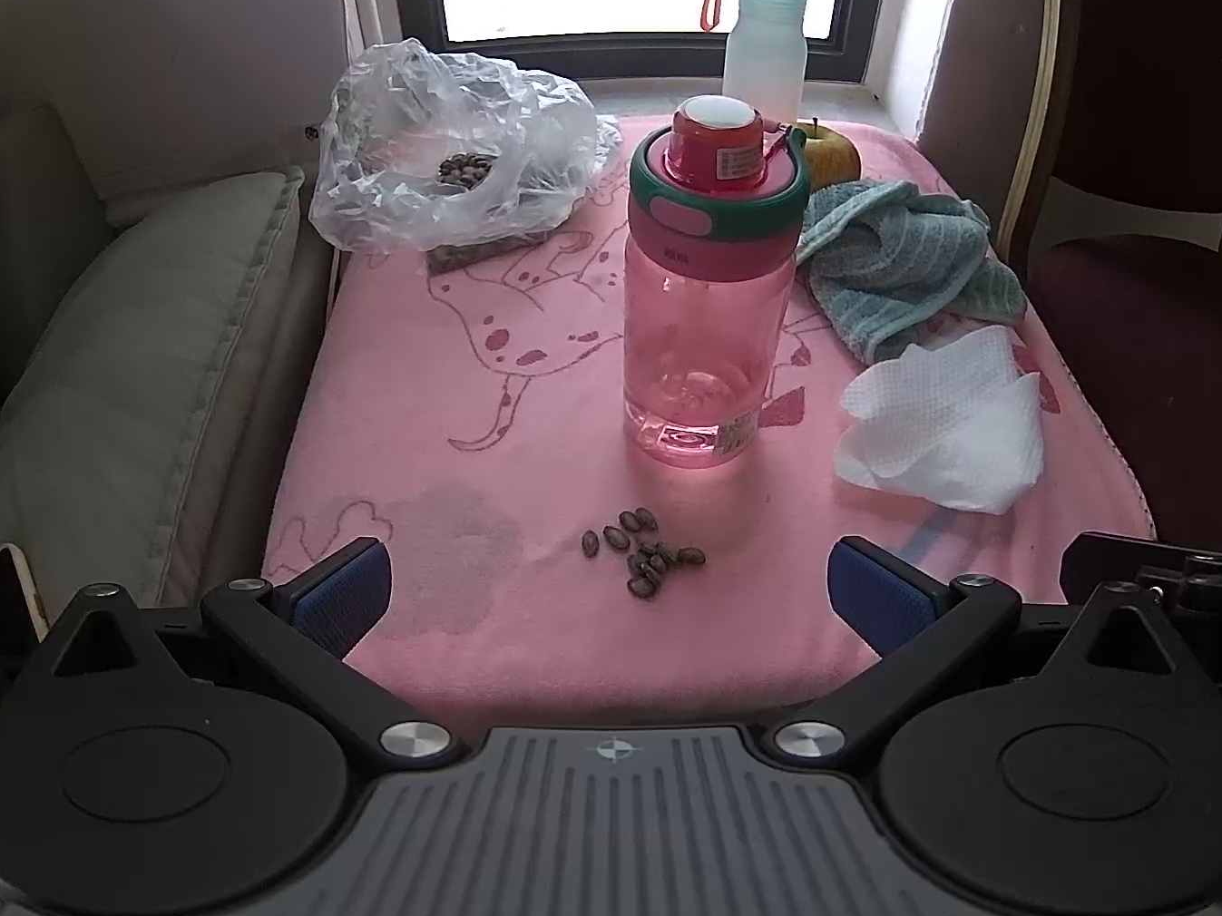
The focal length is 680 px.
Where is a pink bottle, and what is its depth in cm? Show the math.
Pixel: (707, 288)
Edges: (624, 277), (791, 287)
Apparent span = √((791 − 624)² + (287 − 277)²) = 167 px
Physical span ≈ 7.1 cm
Distance = focal length × physical span ÷ apparent span = 680 × 7.1 ÷ 167 = 28.9 cm
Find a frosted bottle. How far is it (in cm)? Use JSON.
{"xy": [766, 39], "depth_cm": 47.9}
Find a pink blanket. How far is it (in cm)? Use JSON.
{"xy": [446, 379], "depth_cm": 38.7}
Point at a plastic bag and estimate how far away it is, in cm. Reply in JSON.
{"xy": [446, 152], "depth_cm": 48.8}
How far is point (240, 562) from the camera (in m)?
0.370
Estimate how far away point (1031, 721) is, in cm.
5.5
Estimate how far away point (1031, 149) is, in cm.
48.0
